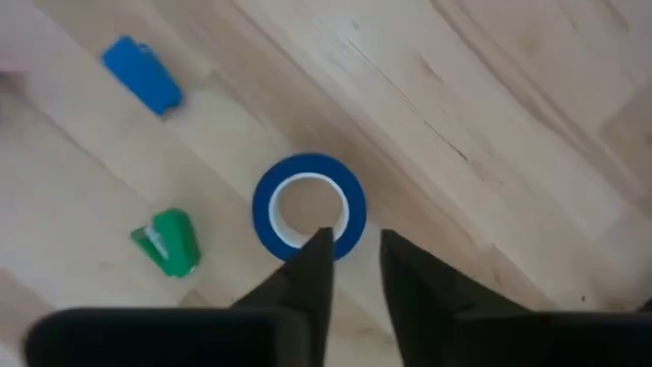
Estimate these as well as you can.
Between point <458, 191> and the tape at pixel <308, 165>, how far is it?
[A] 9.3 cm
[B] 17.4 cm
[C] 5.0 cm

[A]

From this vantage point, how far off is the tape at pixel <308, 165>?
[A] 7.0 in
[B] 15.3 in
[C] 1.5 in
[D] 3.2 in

[A]

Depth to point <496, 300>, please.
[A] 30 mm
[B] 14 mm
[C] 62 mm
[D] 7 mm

[C]

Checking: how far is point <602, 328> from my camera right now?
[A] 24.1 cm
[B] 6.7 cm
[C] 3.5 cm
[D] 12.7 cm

[C]

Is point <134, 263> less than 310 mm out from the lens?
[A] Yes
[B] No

[A]

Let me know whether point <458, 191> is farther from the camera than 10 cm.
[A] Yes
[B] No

[A]

